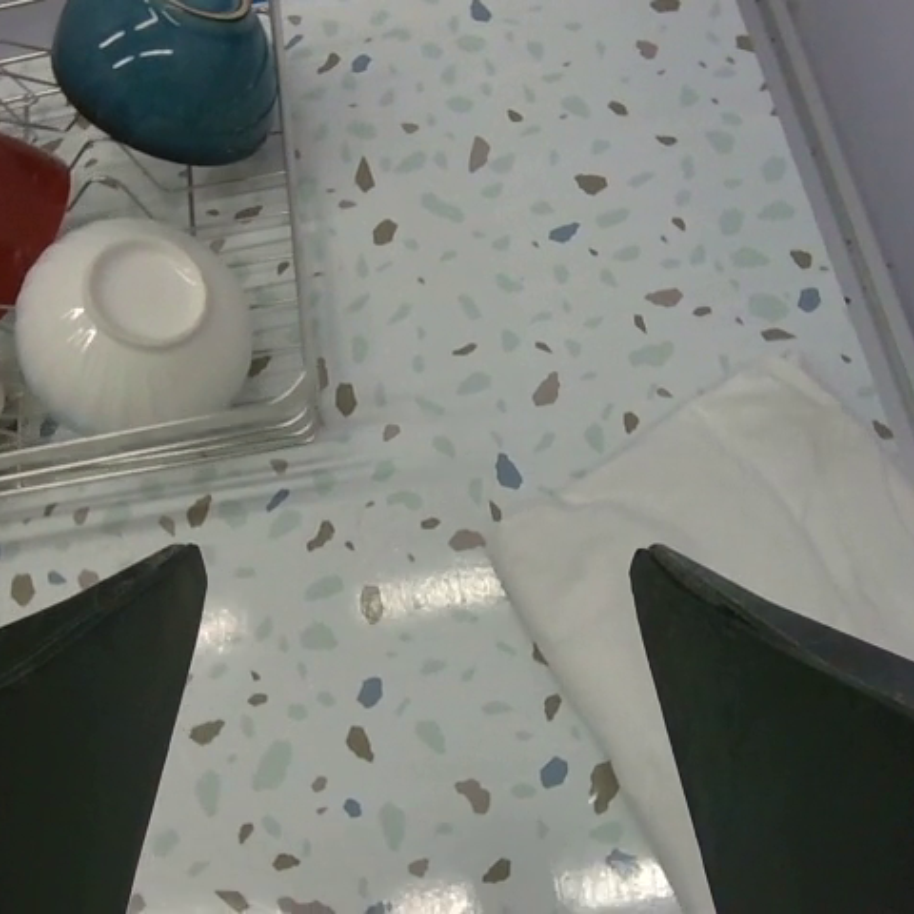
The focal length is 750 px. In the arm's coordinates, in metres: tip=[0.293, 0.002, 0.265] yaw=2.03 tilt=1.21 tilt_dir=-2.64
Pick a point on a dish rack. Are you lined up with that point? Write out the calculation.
Dish rack: pixel (235, 208)
Going straight down, the gripper lands at: (479, 661)
Error right in the picture ≈ -0.149 m
Error up in the picture ≈ 0.286 m
Picture right, in the arm's axes = (cos(yaw), sin(yaw)) = (cos(2.03), sin(2.03)) = (-0.443, 0.896)
Picture up, in the arm's axes = (-sin(yaw), cos(yaw)) = (-0.896, -0.443)
Move = error right × picture right + error up × picture up = -0.149 × (-0.443, 0.896) + 0.286 × (-0.896, -0.443) = (-0.190, -0.260) m
New position = tip + move = (0.293, 0.002) + (-0.190, -0.260) = (0.103, -0.258) m
Length of the move = √((-0.190)² + (-0.260)²) = 0.322 m
Lined up (within 0.02 m)? 0.322 ≥ 0.02, so no
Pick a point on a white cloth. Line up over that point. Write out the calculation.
White cloth: pixel (762, 484)
Going straight down, the gripper lands at: (479, 661)
Error right in the picture ≈ 0.147 m
Error up in the picture ≈ 0.083 m
Picture right, in the arm's axes = (cos(yaw), sin(yaw)) = (cos(2.03), sin(2.03)) = (-0.443, 0.896)
Picture up, in the arm's axes = (-sin(yaw), cos(yaw)) = (-0.896, -0.443)
Move = error right × picture right + error up × picture up = 0.147 × (-0.443, 0.896) + 0.083 × (-0.896, -0.443) = (-0.139, 0.095) m
New position = tip + move = (0.293, 0.002) + (-0.139, 0.095) = (0.154, 0.097) m
Length of the move = √((-0.139)² + 0.095²) = 0.168 m
Lined up already (within 0.02 m)? 0.168 ≥ 0.02, so no
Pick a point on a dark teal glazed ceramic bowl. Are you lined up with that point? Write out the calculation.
Dark teal glazed ceramic bowl: pixel (174, 77)
Going straight down, the gripper lands at: (479, 661)
Error right in the picture ≈ -0.140 m
Error up in the picture ≈ 0.281 m
Picture right, in the arm's axes = (cos(yaw), sin(yaw)) = (cos(2.03), sin(2.03)) = (-0.443, 0.896)
Picture up, in the arm's axes = (-sin(yaw), cos(yaw)) = (-0.896, -0.443)
Move = error right × picture right + error up × picture up = -0.140 × (-0.443, 0.896) + 0.281 × (-0.896, -0.443) = (-0.190, -0.250) m
New position = tip + move = (0.293, 0.002) + (-0.190, -0.250) = (0.103, -0.248) m
Length of the move = √((-0.190)² + (-0.250)²) = 0.314 m
Lined up (within 0.02 m)? 0.314 ≥ 0.02, so no
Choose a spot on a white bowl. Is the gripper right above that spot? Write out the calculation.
White bowl: pixel (132, 315)
Going straight down, the gripper lands at: (479, 661)
Error right in the picture ≈ -0.145 m
Error up in the picture ≈ 0.143 m
Picture right, in the arm's axes = (cos(yaw), sin(yaw)) = (cos(2.03), sin(2.03)) = (-0.443, 0.896)
Picture up, in the arm's axes = (-sin(yaw), cos(yaw)) = (-0.896, -0.443)
Move = error right × picture right + error up × picture up = -0.145 × (-0.443, 0.896) + 0.143 × (-0.896, -0.443) = (-0.064, -0.193) m
New position = tip + move = (0.293, 0.002) + (-0.064, -0.193) = (0.229, -0.191) m
Length of the move = √((-0.064)² + (-0.193)²) = 0.203 m
Lined up (within 0.02 m)? 0.203 ≥ 0.02, so no
